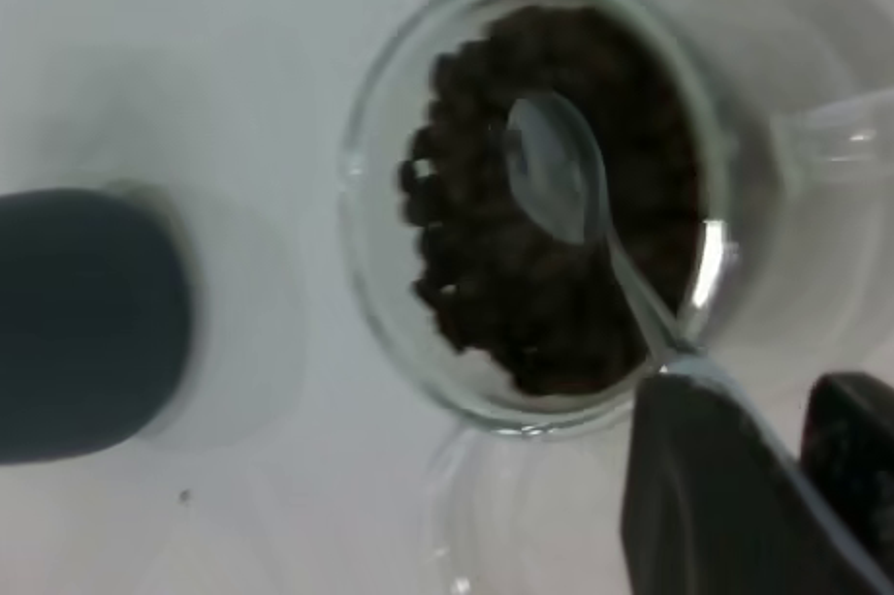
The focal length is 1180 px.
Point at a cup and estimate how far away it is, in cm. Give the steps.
Location: (22, 322)
Edge pixels: (7, 196), (36, 460)
Span in pixels = sqrt((36 - 7)^2 + (460 - 196)^2) = 266 px
True span ≈ 8.7 cm
Depth = focal length * true span / span in pixels = 1180 * 8.7 / 266 = 38.6 cm
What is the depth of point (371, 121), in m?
0.252
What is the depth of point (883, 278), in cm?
25.0
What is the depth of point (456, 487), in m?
0.329
